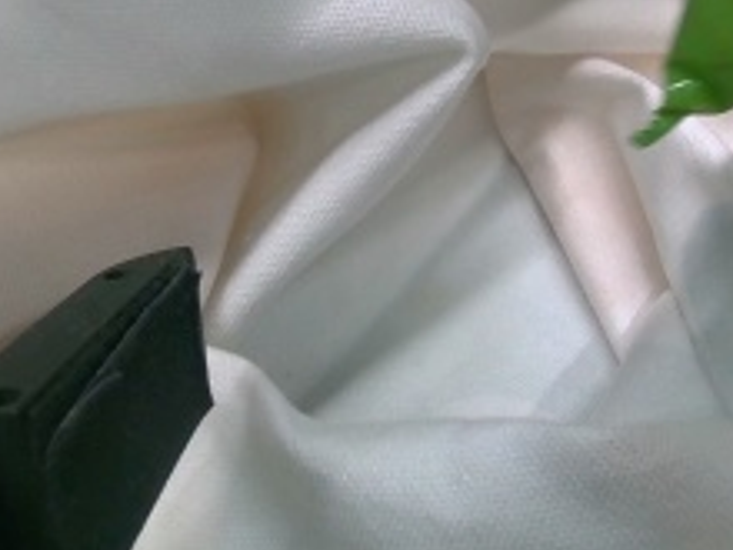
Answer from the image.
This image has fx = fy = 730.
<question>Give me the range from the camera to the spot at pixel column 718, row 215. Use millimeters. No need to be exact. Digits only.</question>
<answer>161</answer>
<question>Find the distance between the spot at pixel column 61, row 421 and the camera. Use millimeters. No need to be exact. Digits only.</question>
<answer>68</answer>
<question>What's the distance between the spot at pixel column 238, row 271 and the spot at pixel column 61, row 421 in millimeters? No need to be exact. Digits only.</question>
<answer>73</answer>
